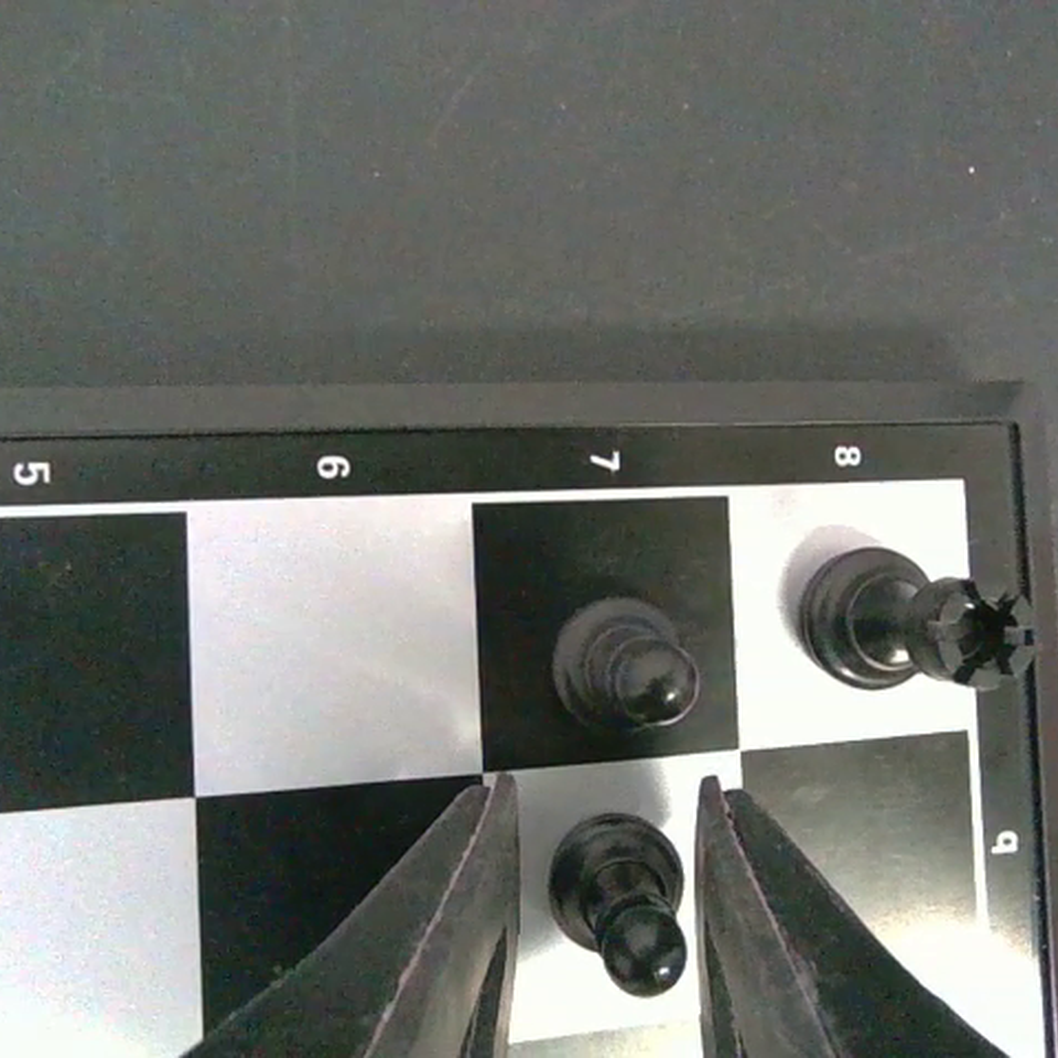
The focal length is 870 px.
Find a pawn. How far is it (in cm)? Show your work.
Pixel: (618, 876)
Edges: (612, 814), (622, 988)
Size in the image = √((622 − 612)² + (988 − 814)²) = 174 px
Physical size ≈ 2.0 cm
Depth = focal length × physical size / size in the image = 870 × 2.0 / 174 = 10.0 cm
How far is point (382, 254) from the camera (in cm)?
11.5
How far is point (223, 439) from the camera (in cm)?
9.7
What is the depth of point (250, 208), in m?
0.112
